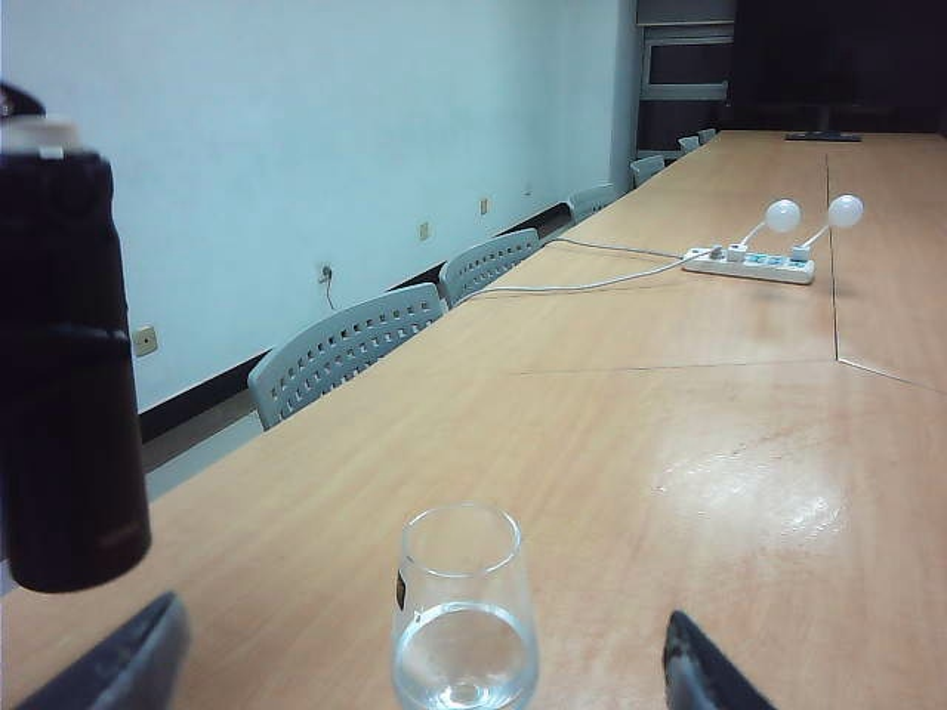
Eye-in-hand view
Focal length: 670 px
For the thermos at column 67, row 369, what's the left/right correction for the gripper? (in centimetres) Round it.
About 17 cm to the left, I think.
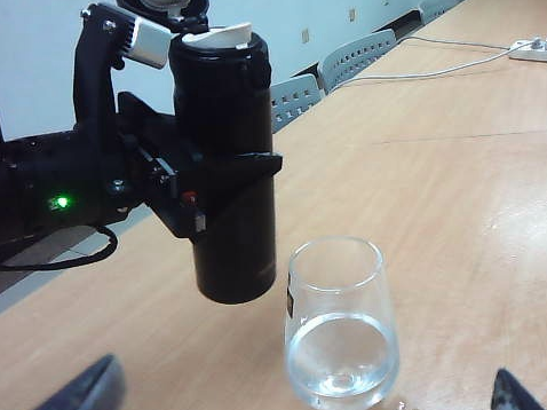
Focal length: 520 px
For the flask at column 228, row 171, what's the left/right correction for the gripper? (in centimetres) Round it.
About 8 cm to the left, I think.
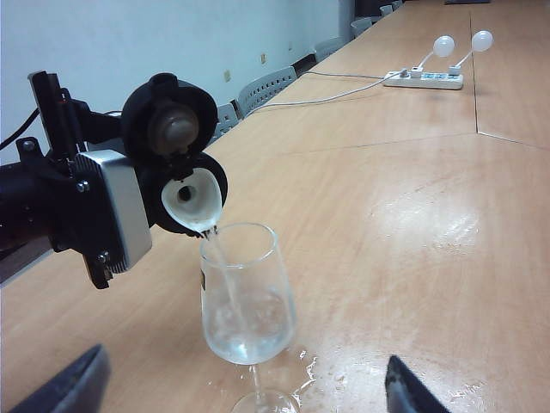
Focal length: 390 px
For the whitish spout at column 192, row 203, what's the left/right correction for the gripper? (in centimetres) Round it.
About 6 cm to the left, I think.
